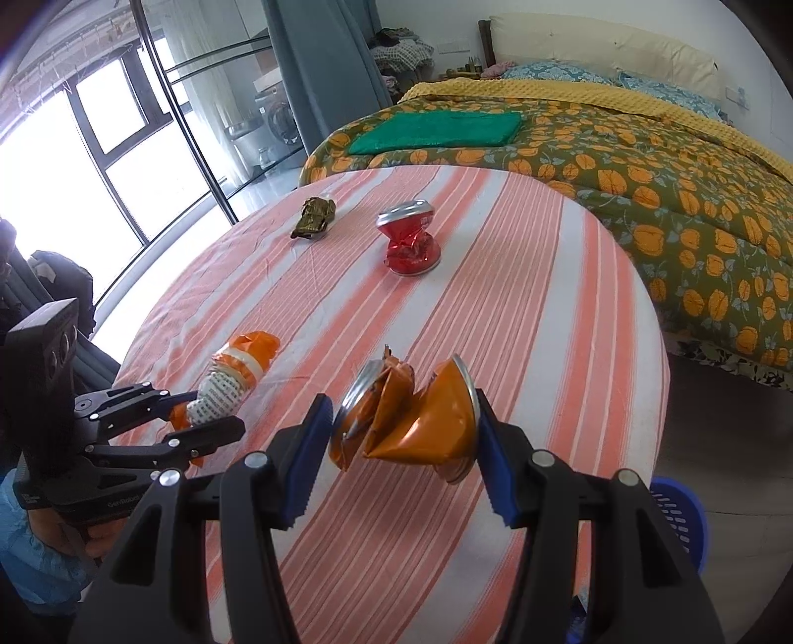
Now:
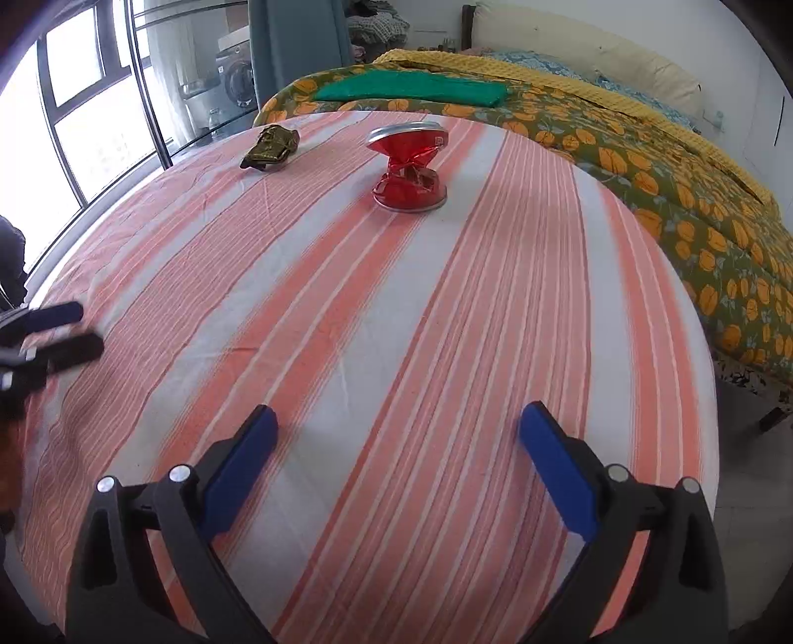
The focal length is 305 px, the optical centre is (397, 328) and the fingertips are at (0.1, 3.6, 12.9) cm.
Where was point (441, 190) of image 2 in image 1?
[436, 252]
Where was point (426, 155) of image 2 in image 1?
[414, 235]
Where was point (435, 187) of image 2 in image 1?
[429, 253]
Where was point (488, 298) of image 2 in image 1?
[453, 340]
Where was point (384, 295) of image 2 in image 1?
[385, 341]
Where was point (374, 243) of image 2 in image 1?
[384, 303]
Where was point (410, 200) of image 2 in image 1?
[410, 268]
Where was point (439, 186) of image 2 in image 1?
[434, 249]
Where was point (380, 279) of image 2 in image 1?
[384, 330]
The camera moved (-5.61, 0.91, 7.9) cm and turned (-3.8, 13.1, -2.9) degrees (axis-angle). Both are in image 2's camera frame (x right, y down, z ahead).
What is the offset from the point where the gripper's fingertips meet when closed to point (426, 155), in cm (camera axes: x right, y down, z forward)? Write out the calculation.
Match in image 1: (414, 235)
Lens distortion: noticeable, but triangulation still works here
Corrected for the turn = (414, 235) rotated by (3.8, -13.1, 2.9) degrees = (349, 210)
Parallax in x = 349 - 426 = -77 px
Pixels from centre = 349 - 397 = -48 px
Depth = (focal length * move right - pixels from centre * move ahead) / parallax = (305 * (-5.61) - (-48) * 7.9) / (-77) = (-1711.05 - (-379.2)) / (-77) = -1331.85 / (-77) = 17.3 cm
Right of the camera ≈ 1.9 cm
Down from the camera ≈ -11.1 cm
Offset = (right, down, depth) - fingertips = (1.9, -11.1, 17.3) - (0.1, 3.6, 12.9) = (1.8, -14.7, 4.4) cm
Between the fingers? no
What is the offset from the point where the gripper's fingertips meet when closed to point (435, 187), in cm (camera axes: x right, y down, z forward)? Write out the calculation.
Match in image 1: (429, 253)
Lens distortion: small
Corrected for the turn = (429, 253) rotated by (3.8, -13.1, 2.9) degrees = (363, 231)
Parallax in x = 363 - 435 = -72 px
Pixels from centre = 363 - 397 = -34 px
Depth = (focal length * move right - pixels from centre * move ahead) / parallax = (305 * (-5.61) - (-34) * 7.9) / (-72) = (-1711.05 - (-268.6)) / (-72) = -1442.45 / (-72) = 20.0 cm
Right of the camera ≈ 2.8 cm
Down from the camera ≈ -10.0 cm
Offset = (right, down, depth) - fingertips = (2.8, -10.0, 20.0) - (0.1, 3.6, 12.9) = (2.7, -13.6, 7.1) cm
Between the fingers? no
